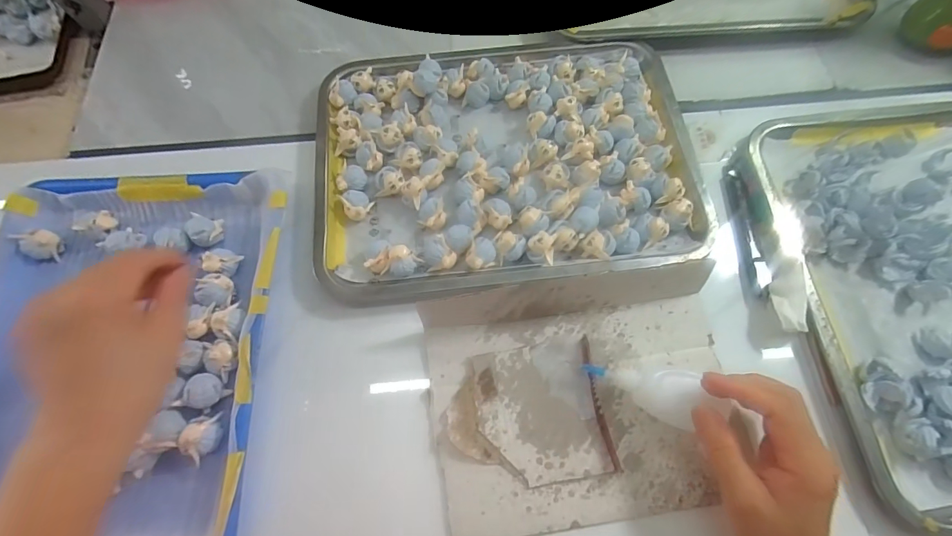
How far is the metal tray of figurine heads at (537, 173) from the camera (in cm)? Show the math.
Edges: (316, 187), (694, 149)
Physical size ≈ 35.0 cm
Size in pixels = √((694 − 316)² + (187 − 149)²) = 380 px
Focal length ≈ 420 px
Distance = focal length × physical size / size in pixels = 420 × 35.0 / 380 = 38.7 cm
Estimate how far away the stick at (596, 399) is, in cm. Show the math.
Edges: (581, 337), (615, 472)
Physical size ≈ 10.8 cm
Size in pixels = √((615 − 581)² + (472 − 337)²) = 139 px
Distance = focal length × physical size / size in pixels = 420 × 10.8 / 139 = 32.6 cm
